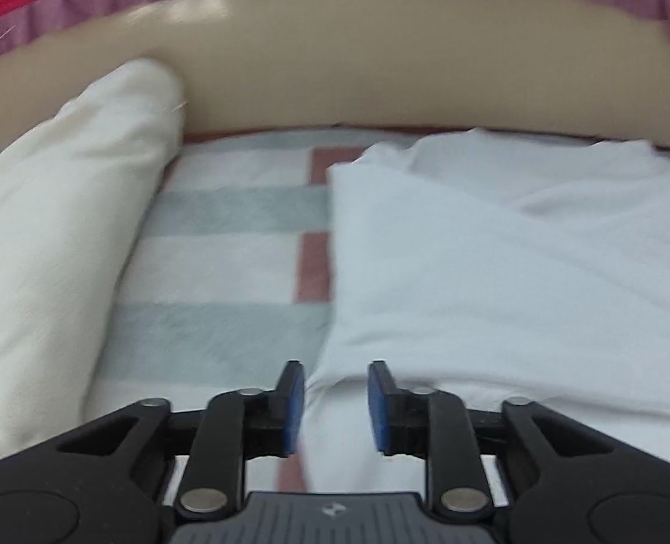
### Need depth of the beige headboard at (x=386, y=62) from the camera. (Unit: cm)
Roughly 40.5 cm.

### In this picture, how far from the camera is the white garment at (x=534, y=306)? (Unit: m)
Roughly 0.262 m.

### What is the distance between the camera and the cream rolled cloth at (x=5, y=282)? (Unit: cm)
Roughly 20.4 cm.

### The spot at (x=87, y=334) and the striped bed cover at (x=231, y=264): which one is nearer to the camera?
The spot at (x=87, y=334).

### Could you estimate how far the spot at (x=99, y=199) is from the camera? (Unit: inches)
Roughly 11.0 in.

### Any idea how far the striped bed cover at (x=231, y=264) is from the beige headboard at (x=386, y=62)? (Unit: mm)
Roughly 253 mm.

